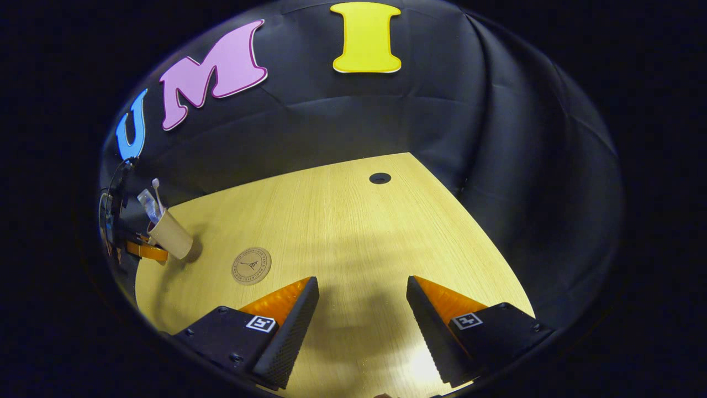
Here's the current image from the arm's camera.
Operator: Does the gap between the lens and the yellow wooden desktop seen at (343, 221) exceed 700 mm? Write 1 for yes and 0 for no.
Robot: 0
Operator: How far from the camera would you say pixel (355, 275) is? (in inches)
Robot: 9.7 in, roughly.
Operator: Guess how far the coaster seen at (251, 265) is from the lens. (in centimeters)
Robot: Roughly 27.4 cm from the viewpoint.
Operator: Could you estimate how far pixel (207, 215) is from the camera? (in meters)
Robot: Close to 0.418 m.
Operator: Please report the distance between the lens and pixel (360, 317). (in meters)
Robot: The depth is 0.189 m.
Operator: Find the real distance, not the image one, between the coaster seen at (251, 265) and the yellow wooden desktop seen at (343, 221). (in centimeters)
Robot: About 20.6 cm apart.
